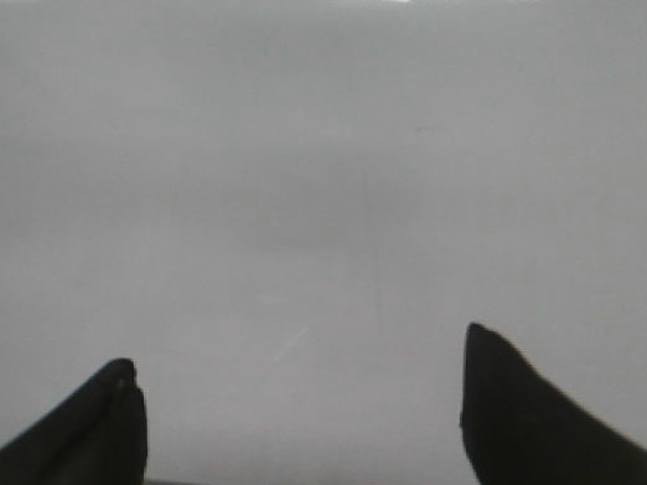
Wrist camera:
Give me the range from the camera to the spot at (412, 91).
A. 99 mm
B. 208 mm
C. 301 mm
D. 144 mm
C

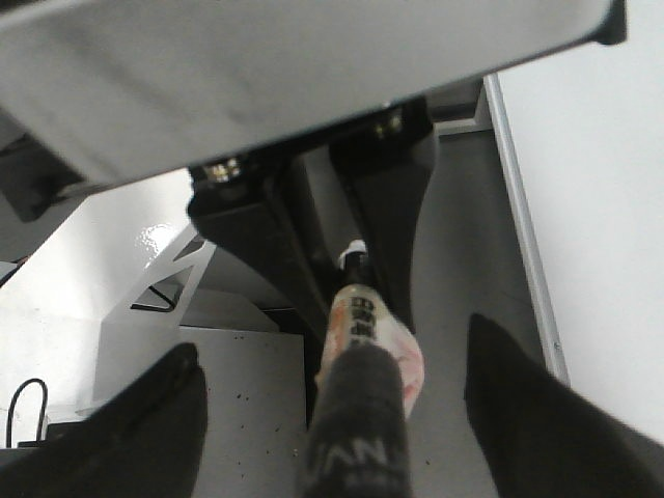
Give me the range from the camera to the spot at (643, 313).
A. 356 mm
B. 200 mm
A

